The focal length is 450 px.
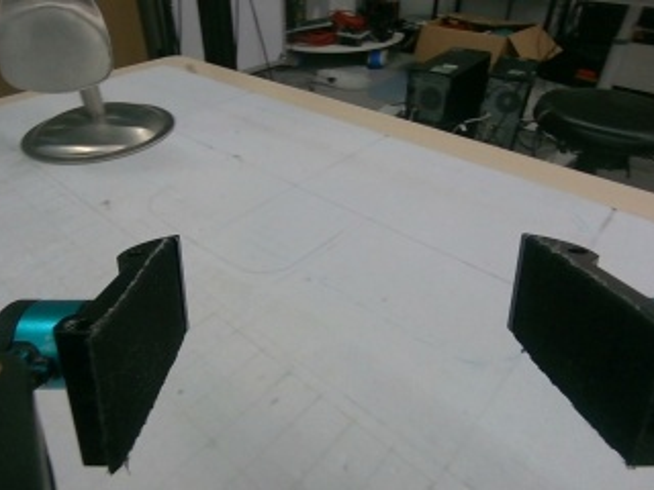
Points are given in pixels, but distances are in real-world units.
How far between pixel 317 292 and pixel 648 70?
6.097 feet

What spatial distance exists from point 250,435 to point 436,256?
6.37 inches

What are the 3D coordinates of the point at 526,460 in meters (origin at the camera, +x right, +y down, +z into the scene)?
(0.081, 0.088, 0.184)

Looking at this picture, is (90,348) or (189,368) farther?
(189,368)

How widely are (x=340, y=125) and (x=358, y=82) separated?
2392 millimetres

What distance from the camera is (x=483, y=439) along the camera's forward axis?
0.191 m

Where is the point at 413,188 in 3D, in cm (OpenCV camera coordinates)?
(6.8, -4.4, 35.5)

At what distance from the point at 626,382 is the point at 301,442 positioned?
0.142 m

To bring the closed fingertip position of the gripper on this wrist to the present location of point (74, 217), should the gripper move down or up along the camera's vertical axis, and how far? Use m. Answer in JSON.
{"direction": "up", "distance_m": 0.027}

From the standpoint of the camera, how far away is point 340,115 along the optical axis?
0.478 m

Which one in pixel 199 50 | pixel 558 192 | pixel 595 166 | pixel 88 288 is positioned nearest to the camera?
pixel 88 288

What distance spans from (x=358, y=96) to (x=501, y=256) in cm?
234.3

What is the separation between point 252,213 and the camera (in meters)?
0.324

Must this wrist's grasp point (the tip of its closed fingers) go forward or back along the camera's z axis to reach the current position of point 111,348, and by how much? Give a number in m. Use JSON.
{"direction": "back", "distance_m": 0.047}

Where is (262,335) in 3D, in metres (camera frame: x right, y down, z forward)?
(-0.034, 0.048, 0.233)

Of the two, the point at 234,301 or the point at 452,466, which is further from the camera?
the point at 234,301

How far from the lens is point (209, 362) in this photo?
0.714 ft

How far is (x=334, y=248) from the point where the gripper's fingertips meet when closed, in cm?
18.0

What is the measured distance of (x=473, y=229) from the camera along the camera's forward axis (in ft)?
1.026

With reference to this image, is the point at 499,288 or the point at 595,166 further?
the point at 595,166

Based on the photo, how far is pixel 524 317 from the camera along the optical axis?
0.103 metres

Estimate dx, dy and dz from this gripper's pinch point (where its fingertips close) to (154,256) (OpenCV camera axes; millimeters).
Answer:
(-36, -4, -29)

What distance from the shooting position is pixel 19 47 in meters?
0.346

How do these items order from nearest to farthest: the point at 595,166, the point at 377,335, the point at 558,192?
the point at 377,335 < the point at 558,192 < the point at 595,166

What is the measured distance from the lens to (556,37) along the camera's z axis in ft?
8.390

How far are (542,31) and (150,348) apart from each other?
2.891 metres

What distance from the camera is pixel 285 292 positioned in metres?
0.258
